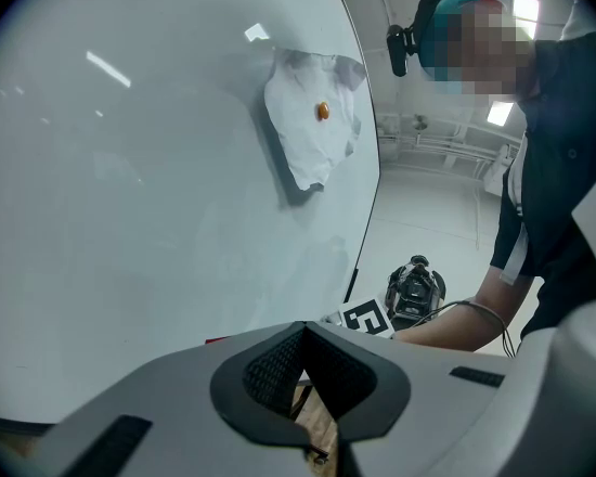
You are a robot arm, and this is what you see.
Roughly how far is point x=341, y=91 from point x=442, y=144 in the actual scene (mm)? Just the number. 2364
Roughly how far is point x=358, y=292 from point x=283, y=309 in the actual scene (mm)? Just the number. 2034
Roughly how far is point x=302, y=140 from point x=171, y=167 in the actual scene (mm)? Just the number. 175
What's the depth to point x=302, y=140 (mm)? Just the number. 213
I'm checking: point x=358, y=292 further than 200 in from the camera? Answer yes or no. no
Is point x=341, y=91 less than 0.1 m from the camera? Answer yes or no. no
